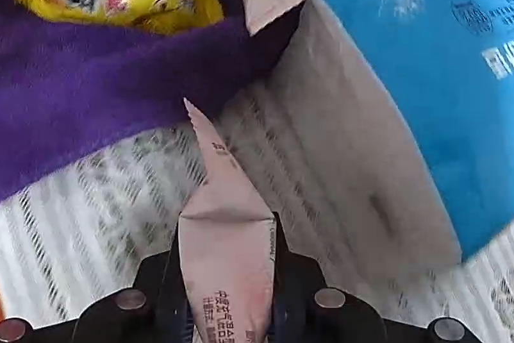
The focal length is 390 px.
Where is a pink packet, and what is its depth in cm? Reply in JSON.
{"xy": [225, 226], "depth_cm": 8.6}
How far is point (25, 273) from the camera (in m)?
0.116
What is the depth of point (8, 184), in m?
0.120
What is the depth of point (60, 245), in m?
0.122
